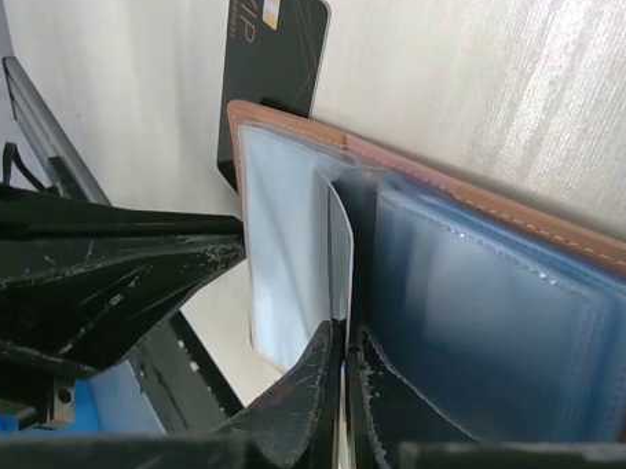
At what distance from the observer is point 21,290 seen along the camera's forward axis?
7.47 inches

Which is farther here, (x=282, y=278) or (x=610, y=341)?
(x=282, y=278)

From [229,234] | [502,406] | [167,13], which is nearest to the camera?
[502,406]

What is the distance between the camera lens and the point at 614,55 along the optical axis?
0.083 meters

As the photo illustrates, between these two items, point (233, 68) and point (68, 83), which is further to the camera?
point (68, 83)

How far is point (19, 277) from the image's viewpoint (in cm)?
17.3

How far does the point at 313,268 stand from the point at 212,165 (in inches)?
3.12

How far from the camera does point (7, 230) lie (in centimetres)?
18.3

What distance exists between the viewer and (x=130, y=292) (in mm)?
203

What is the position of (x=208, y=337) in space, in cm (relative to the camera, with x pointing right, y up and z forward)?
(-5.5, -5.5, 29.1)

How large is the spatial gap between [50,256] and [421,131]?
12.7cm

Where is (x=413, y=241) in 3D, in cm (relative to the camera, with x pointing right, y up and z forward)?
(2.4, -0.2, 12.8)

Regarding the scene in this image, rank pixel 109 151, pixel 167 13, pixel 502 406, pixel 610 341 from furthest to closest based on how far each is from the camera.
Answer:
1. pixel 109 151
2. pixel 167 13
3. pixel 502 406
4. pixel 610 341

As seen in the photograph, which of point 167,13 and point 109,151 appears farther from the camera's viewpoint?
point 109,151

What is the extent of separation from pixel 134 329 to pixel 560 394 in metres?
0.166

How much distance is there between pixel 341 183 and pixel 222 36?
0.081 m

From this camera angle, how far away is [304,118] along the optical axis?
0.162 m

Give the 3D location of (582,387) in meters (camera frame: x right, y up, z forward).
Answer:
(0.051, -0.029, 0.097)

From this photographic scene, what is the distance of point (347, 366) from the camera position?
0.109 m

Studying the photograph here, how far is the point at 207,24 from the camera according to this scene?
202mm

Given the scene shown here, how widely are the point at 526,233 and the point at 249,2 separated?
0.385ft

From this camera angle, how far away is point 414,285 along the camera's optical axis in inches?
5.13

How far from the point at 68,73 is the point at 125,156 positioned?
0.394 feet
